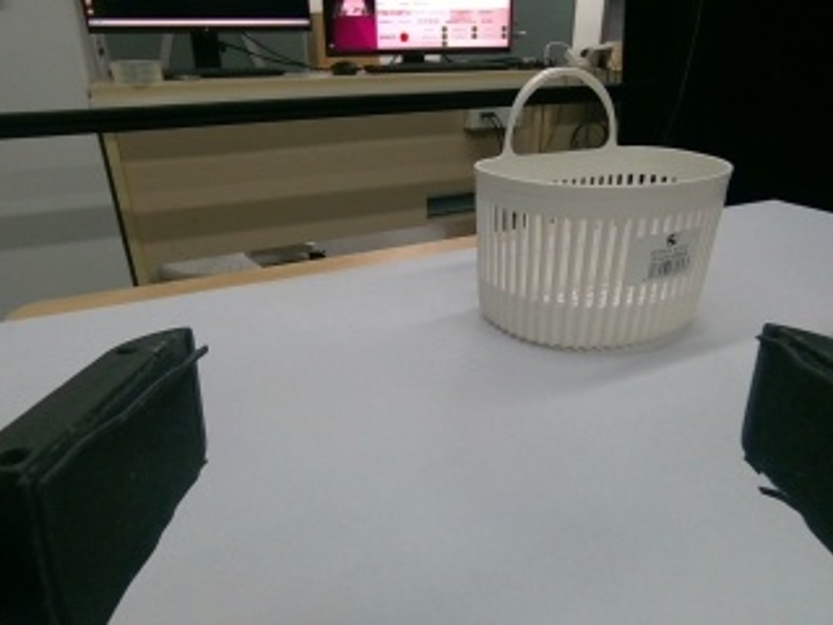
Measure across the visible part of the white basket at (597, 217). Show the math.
True size: about 14.3 cm
Opposite edges: (477, 186), (711, 246)
Apparent size = sqrt((711 - 477)^2 + (246 - 186)^2) = 242 px
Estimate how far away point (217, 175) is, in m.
1.39
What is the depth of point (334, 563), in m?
0.20
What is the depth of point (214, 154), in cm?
136.5
